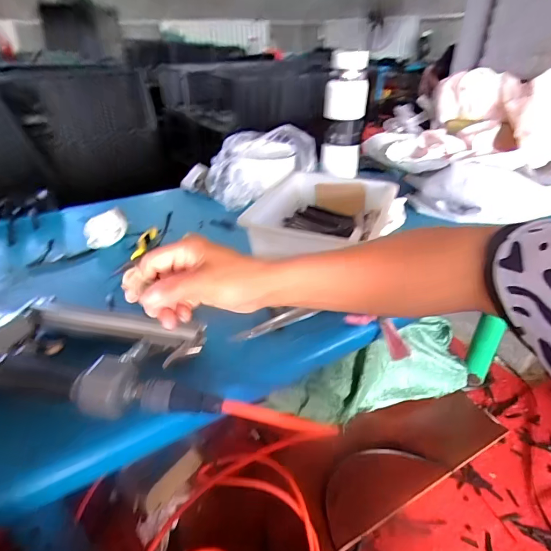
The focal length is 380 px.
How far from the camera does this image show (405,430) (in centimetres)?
89.3

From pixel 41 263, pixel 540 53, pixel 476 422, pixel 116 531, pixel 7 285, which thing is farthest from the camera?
pixel 476 422

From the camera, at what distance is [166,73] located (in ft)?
5.69

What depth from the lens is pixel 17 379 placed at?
1.187 feet

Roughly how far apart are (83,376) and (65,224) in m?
0.49

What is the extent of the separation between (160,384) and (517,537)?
78.3cm

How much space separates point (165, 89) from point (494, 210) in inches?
65.12

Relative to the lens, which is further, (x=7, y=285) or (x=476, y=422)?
(x=476, y=422)

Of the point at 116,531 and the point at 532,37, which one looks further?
the point at 532,37

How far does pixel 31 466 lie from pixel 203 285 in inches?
8.73

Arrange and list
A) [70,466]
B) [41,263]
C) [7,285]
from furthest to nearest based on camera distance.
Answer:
1. [41,263]
2. [7,285]
3. [70,466]

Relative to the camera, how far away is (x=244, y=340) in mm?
448

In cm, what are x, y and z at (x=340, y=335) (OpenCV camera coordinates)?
(8.0, 7.4, 46.9)

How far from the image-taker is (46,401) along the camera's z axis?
0.36 m

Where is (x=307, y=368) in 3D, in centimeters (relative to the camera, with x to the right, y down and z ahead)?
(3.8, 11.0, 45.3)

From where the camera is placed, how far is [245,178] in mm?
824

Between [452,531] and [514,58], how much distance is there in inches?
45.44

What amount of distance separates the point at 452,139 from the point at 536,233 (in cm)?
56.3

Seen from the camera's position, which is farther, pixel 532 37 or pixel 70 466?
pixel 532 37

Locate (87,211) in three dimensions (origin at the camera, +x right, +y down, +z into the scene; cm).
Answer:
(-37.7, -12.9, 76.8)

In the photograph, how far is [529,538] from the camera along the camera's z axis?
725 millimetres

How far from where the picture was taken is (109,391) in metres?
0.34

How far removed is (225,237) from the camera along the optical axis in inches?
28.45
